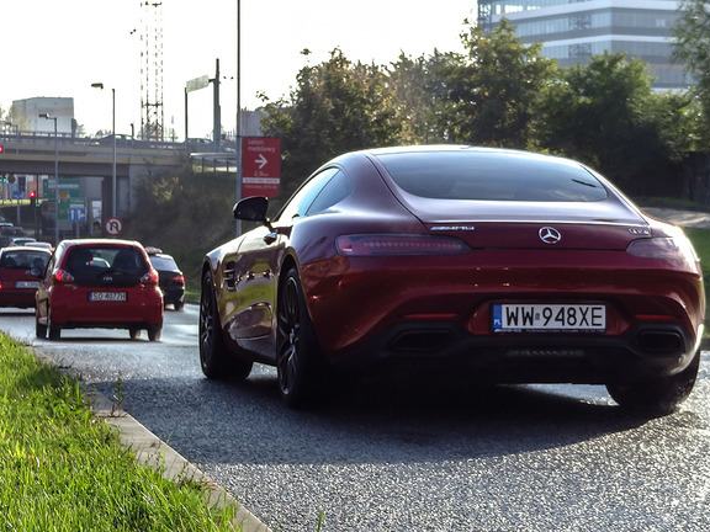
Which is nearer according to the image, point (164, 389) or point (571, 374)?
point (571, 374)

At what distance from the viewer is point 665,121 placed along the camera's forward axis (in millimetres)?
55056

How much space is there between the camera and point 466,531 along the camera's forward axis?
460 centimetres

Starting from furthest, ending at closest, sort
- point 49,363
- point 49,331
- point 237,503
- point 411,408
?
point 49,331 → point 49,363 → point 411,408 → point 237,503

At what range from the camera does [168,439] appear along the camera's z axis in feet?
21.0

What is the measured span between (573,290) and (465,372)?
656mm

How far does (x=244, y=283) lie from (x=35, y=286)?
20.8 m

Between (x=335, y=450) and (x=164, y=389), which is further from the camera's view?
(x=164, y=389)

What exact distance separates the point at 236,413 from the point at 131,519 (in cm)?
349

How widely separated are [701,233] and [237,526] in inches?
1543

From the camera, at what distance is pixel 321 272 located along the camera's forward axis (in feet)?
23.6

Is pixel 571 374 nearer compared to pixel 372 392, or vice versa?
pixel 571 374

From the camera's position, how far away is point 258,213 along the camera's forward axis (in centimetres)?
904

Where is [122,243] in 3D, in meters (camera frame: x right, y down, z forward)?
(-3.22, -0.32, 19.89)

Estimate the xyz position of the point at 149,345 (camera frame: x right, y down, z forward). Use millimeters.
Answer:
(-2312, 896, 16161)

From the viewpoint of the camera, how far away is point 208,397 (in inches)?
342

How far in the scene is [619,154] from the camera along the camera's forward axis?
180 feet

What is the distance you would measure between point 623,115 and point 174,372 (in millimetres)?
47034

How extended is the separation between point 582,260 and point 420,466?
5.04 ft

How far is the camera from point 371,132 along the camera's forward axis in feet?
157

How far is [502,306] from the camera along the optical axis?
6.82m

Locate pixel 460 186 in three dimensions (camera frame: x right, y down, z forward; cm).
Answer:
(56, -42, 759)

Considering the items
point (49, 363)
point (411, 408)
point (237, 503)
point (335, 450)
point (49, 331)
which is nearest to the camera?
point (237, 503)
